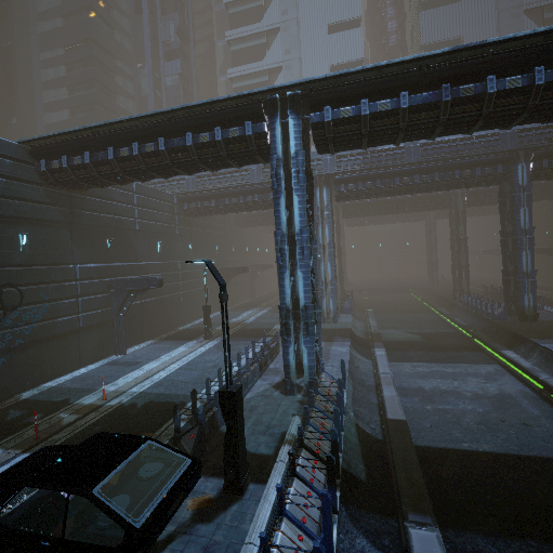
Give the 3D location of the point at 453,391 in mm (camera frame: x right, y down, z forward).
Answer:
(8162, 5311, 17030)

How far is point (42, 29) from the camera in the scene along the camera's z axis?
4277 centimetres

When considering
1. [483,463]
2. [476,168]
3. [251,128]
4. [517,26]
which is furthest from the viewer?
[517,26]

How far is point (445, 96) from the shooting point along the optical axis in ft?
40.1

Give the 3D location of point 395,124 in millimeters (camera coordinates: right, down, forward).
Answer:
(4395, -5702, 13213)

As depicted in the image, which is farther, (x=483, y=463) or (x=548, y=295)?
(x=548, y=295)

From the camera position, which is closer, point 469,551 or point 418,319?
point 469,551

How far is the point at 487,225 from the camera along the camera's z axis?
68.7 m

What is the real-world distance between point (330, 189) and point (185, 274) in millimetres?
14964

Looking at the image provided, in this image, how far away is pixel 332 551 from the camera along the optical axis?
652 cm

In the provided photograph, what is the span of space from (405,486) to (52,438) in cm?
1098

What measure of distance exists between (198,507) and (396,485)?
16.7 ft

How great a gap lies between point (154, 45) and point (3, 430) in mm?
56565

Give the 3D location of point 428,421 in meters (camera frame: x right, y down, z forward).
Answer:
(5.80, 5.60, 14.15)

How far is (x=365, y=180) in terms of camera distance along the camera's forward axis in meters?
27.6

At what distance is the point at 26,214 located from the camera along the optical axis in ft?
52.2

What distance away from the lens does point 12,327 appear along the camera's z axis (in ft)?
50.1

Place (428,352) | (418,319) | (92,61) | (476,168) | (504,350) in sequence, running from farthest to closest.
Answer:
1. (92,61)
2. (418,319)
3. (476,168)
4. (428,352)
5. (504,350)

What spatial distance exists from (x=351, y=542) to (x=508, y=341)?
20.7m

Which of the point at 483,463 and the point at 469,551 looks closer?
the point at 469,551

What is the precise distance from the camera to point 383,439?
12.8 metres

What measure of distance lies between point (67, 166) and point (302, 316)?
521 inches

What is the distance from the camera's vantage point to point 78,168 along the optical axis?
16.1m
